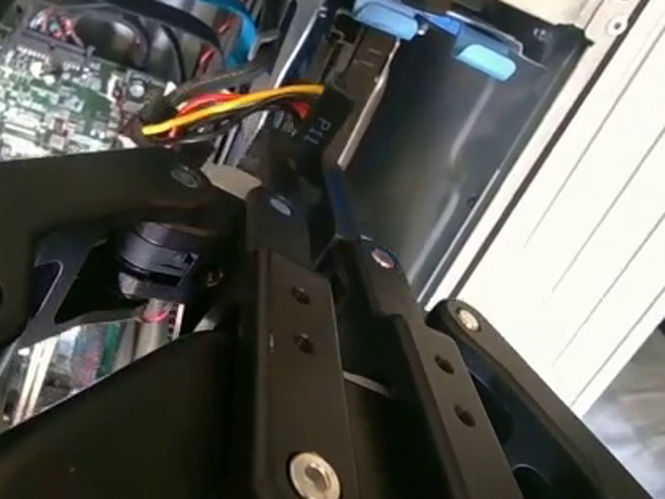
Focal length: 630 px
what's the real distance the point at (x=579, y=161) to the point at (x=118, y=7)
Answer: 30.3cm
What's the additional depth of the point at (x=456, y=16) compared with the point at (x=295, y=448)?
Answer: 9.8cm
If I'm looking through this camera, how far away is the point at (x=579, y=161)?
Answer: 39.5cm
